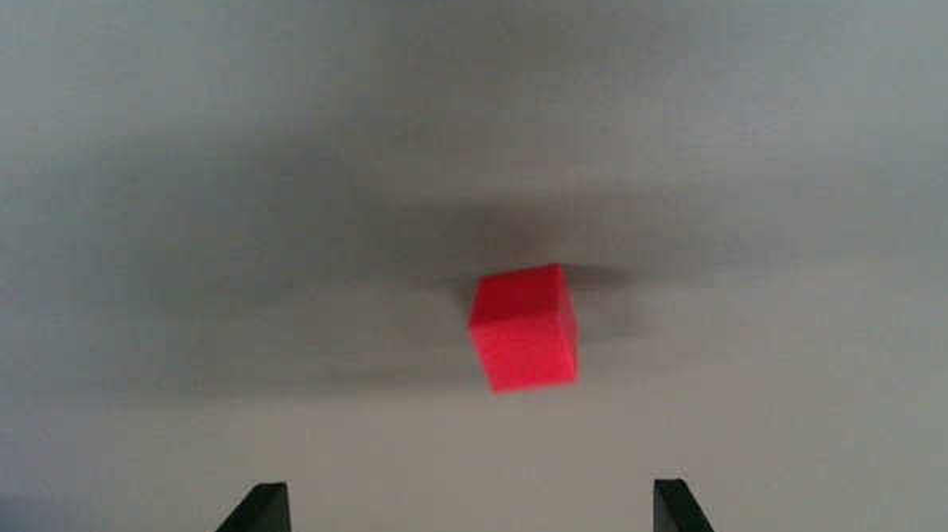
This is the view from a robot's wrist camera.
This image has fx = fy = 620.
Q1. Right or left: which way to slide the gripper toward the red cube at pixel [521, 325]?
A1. Right.

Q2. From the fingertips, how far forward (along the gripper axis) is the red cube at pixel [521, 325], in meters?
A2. 0.073 m.

